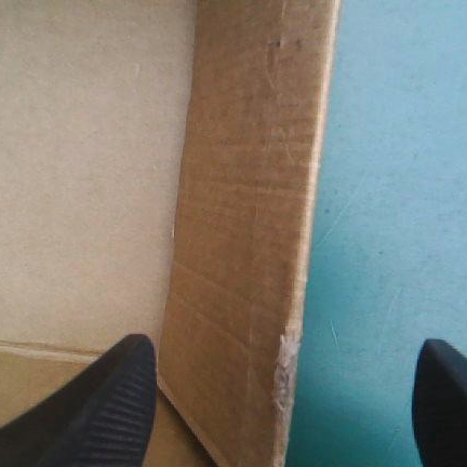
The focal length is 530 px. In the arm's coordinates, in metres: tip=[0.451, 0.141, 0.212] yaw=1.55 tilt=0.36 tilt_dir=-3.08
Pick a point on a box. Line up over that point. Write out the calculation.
Box: at (77, 105)
Where the gripper would land: (288, 301)
Error right in the picture ≈ -0.098 m
Error up in the picture ≈ 0.087 m
Picture right, in the arm's axes = (cos(yaw), sin(yaw)) = (cos(1.55), sin(1.55)) = (0.021, 1.000)
Picture up, in the arm's axes = (-sin(yaw), cos(yaw)) = (-1.000, 0.021)
Move = error right × picture right + error up × picture up = -0.098 × (0.021, 1.000) + 0.087 × (-1.000, 0.021) = (-0.089, -0.096) m
New position = tip + move = (0.451, 0.141) + (-0.089, -0.096) = (0.362, 0.045) m
Length of the move = √((-0.089)² + (-0.096)²) = 0.131 m
Already lined up (within 0.02 m)? 0.131 ≥ 0.02, so no
